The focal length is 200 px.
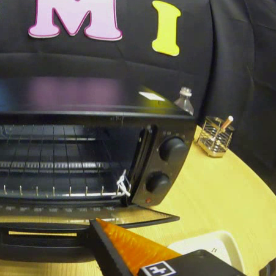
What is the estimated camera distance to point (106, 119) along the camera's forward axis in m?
0.210

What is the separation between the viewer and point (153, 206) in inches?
13.96

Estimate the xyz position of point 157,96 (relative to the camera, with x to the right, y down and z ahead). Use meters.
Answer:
(0.037, -0.076, 0.331)

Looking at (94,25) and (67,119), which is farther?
(94,25)

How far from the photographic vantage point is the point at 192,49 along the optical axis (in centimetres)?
95.6

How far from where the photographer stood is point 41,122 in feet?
0.591

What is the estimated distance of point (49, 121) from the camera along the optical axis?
184mm

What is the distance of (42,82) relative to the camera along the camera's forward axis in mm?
298

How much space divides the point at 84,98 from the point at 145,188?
0.172 m

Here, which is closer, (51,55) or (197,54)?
(51,55)

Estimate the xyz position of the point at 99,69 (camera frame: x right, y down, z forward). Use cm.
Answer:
(-13.2, -30.5, 74.5)

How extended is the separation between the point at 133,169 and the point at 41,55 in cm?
60.5

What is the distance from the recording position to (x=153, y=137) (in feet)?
0.831

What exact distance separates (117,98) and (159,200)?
20.2 cm

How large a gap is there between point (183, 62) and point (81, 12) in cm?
55.2

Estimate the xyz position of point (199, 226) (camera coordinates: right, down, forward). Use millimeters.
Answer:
(133, 172, 324)

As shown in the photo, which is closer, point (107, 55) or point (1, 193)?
point (1, 193)

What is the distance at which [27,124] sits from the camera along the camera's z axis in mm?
175

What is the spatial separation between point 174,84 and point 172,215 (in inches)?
30.92

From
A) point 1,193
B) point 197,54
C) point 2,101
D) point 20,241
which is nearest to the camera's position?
point 20,241

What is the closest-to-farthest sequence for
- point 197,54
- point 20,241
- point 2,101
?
point 20,241
point 2,101
point 197,54

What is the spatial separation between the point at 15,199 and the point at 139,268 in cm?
24.7

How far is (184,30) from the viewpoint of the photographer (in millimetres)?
889
